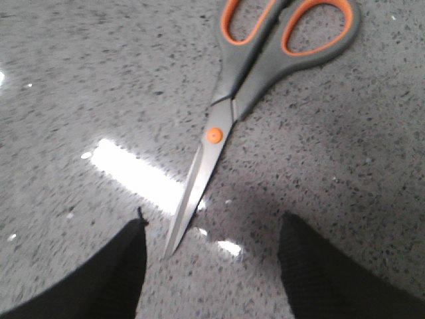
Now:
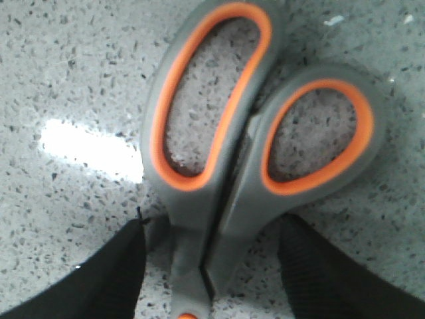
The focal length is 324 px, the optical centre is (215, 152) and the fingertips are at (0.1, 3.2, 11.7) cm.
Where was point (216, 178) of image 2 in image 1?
[254, 42]
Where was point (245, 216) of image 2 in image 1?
[266, 66]
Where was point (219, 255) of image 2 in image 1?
[244, 89]
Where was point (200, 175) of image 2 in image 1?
[244, 39]
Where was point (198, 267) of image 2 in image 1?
[230, 95]
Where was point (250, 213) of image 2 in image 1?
[270, 64]
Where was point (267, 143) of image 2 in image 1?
[288, 25]
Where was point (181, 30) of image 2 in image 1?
out of view
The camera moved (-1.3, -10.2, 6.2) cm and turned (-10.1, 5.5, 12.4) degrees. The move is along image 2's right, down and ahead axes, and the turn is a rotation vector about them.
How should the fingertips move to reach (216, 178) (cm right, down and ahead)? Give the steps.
Same point in image 1: (254, 42)
Lens distortion: small
Without the rotation = (254, 42) rotated by (10.1, -5.5, -12.4) degrees = (192, -29)
Disparity in y = -29 - 178 = -207 px
Pixels from centre = -29 - 152 = -181 px
Depth = (focal length * move down - pixels from centre * move ahead) / disparity = (324 * (-10.2) - (-181) * 6.2) / (-207) = (-3304.8 - (-1122.2)) / (-207) = -2182.6 / (-207) = 10.5 cm
Right of the camera = (x - centre x) * depth / focal length = (216 - 215) * 10.5 / 324 = 0.0 cm
Down from the camera = (y - centre y) * depth / focal length = (178 - 152) * 10.5 / 324 = 0.8 cm
From the fingertips = (right, down, depth) - fingertips = (0.0, 0.8, 10.5) - (0.1, 3.2, 11.7) = (-0.1, -2.4, -1.2) cm
Between the fingers? no
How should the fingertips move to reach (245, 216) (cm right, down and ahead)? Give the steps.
Same point in image 1: (266, 66)
Lens distortion: small
Without the rotation = (266, 66) rotated by (10.1, -5.5, -12.4) degrees = (210, -4)
Disparity in y = -4 - 216 = -220 px
Pixels from centre = -4 - 152 = -156 px
Depth = (focal length * move down - pixels from centre * move ahead) / disparity = (324 * (-10.2) - (-156) * 6.2) / (-220) = (-3304.8 - (-967.2)) / (-220) = -2337.6 / (-220) = 10.6 cm
Right of the camera = (x - centre x) * depth / focal length = (245 - 215) * 10.6 / 324 = 1.0 cm
Down from the camera = (y - centre y) * depth / focal length = (216 - 152) * 10.6 / 324 = 2.1 cm
From the fingertips = (right, down, depth) - fingertips = (1.0, 2.1, 10.6) - (0.1, 3.2, 11.7) = (0.9, -1.1, -1.1) cm
Between the fingers? maybe
